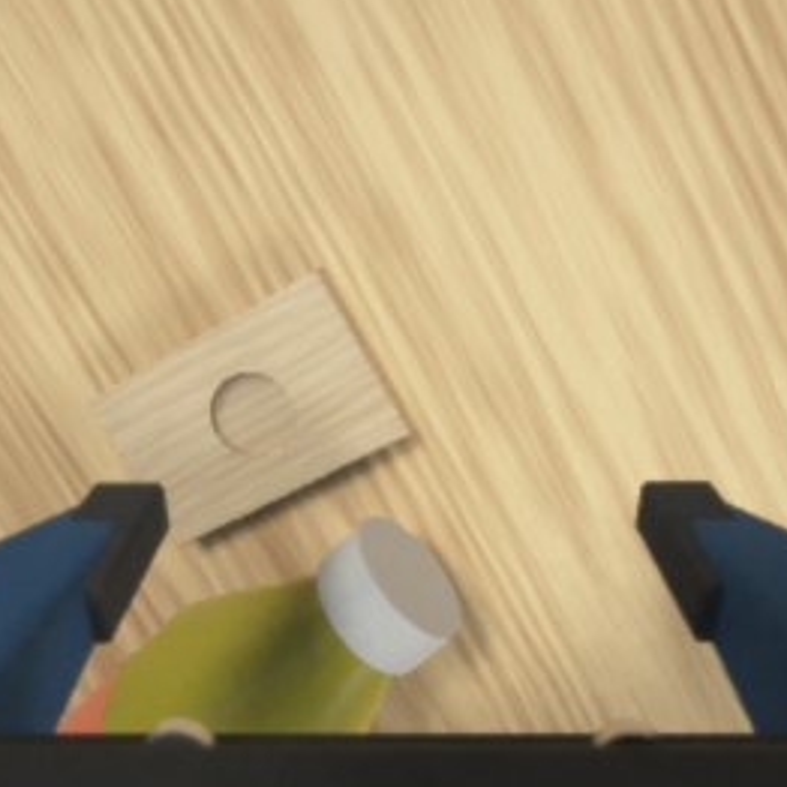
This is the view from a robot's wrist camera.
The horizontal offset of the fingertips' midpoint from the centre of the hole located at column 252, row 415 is 45 millimetres.
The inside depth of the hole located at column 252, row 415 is 3 millimetres.
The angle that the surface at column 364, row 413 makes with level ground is 0 deg.
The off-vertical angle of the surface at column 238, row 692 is 53 deg.
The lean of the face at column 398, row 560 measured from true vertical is 0 deg.
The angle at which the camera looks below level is 72 deg.
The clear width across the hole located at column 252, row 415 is 22 millimetres.
